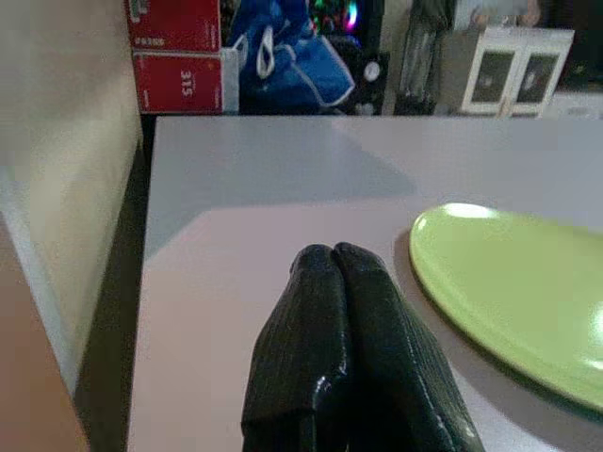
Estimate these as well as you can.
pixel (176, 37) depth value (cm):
68.3
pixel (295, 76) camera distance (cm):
82.5
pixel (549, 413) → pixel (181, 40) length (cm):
73.9
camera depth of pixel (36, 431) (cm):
23.6
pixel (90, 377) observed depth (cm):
26.7
